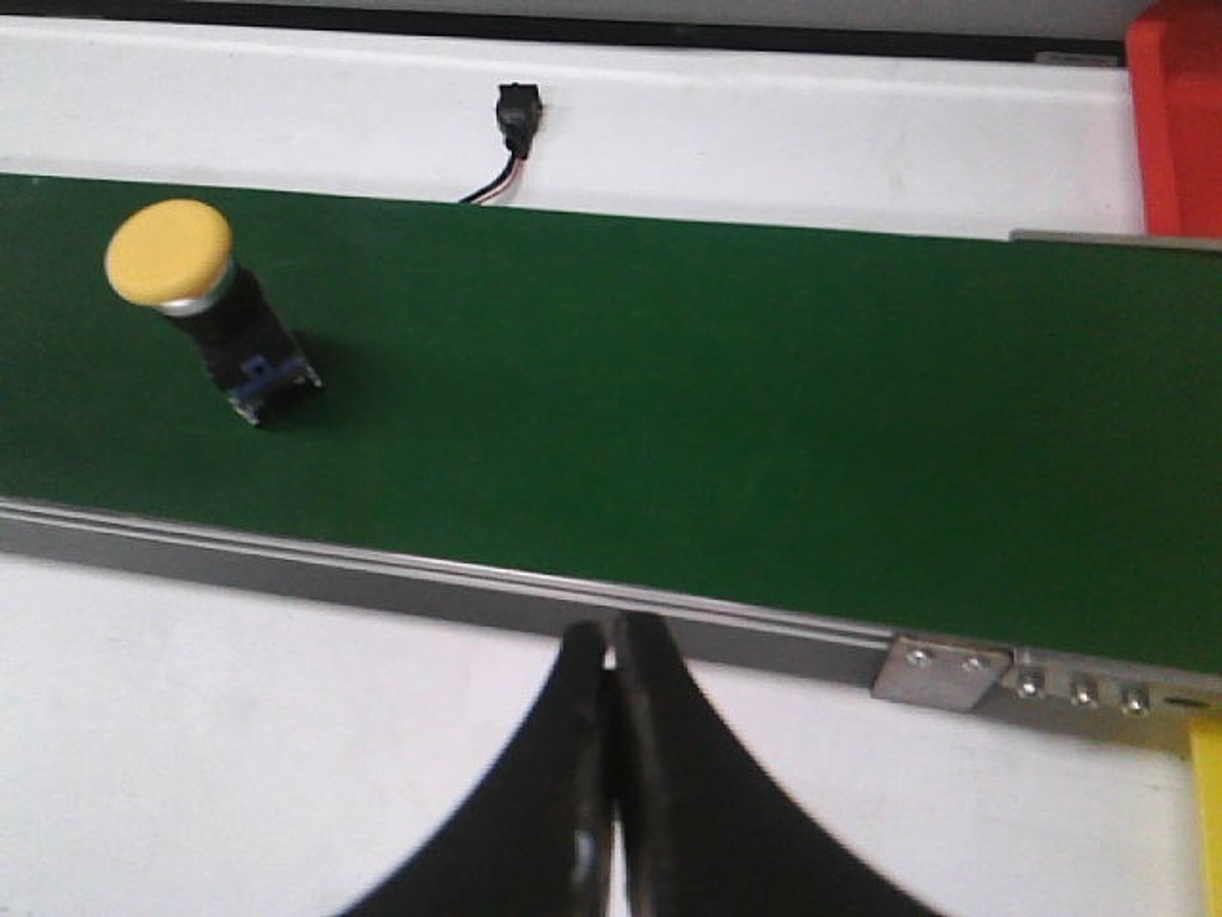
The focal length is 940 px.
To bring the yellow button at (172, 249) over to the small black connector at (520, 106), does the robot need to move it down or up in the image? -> Up.
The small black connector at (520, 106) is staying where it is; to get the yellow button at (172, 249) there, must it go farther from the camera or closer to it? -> Farther.
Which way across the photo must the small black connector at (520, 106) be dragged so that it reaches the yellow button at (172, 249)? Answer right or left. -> Left.
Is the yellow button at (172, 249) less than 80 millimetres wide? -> Yes.
